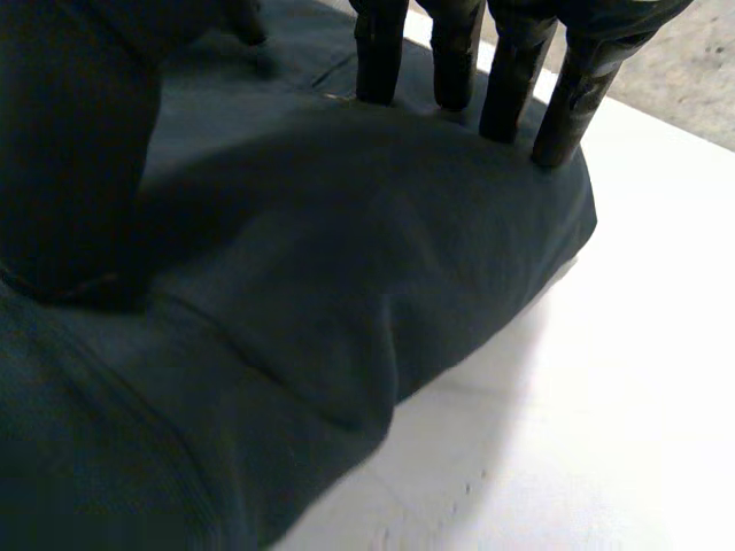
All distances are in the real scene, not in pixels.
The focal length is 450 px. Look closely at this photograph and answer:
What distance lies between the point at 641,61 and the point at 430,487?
0.550 m

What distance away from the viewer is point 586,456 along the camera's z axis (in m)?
0.140

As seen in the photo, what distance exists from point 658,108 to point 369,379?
0.556 m

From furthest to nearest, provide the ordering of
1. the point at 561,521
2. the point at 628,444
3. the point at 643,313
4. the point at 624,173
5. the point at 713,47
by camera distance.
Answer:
the point at 713,47
the point at 624,173
the point at 643,313
the point at 628,444
the point at 561,521

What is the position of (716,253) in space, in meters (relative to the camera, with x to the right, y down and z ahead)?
(0.213, -0.011, 0.271)

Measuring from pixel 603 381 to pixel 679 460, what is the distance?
0.033 meters

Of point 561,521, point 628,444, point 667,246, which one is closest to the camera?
point 561,521

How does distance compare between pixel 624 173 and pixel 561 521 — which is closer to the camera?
pixel 561 521

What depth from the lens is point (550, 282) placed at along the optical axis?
20.5cm

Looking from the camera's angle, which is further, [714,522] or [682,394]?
[682,394]

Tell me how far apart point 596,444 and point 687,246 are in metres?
0.185

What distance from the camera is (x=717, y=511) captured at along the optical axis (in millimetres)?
137

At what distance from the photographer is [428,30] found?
0.554 meters

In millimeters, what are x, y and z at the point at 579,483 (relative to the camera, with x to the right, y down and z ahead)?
(64, 63, 133)

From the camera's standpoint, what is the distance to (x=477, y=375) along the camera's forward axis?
155 millimetres

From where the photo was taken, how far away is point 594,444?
0.474 feet

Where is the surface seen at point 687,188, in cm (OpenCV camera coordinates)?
(24.9, -6.4, 34.5)

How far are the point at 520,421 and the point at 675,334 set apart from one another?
105 mm

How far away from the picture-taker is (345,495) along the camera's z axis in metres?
0.114

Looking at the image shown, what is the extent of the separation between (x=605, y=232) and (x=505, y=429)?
6.44 inches

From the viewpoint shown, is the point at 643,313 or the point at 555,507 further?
the point at 643,313

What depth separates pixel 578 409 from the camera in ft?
0.506

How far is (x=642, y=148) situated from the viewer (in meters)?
0.396
